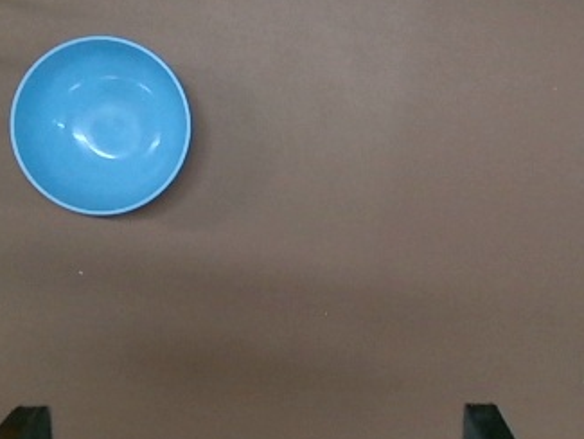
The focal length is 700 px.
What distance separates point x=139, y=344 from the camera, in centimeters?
The depth is 59.9 cm.
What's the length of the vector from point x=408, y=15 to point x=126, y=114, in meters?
Approximately 0.249 m.
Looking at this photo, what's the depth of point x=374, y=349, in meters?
The camera is 0.606 m from point x=374, y=349.
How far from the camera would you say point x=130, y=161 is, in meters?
It's roughly 0.565 m from the lens.
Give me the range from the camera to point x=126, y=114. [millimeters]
Its depth is about 560 mm.
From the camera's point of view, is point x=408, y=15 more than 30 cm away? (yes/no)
Yes
